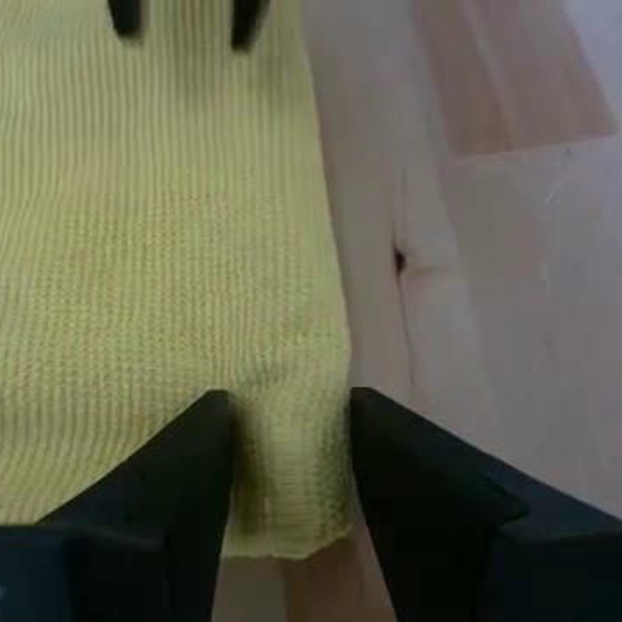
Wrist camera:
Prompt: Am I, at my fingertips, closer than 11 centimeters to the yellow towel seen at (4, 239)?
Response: yep

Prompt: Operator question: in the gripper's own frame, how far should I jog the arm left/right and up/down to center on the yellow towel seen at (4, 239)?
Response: 6.0 centimeters left; 3.0 centimeters up

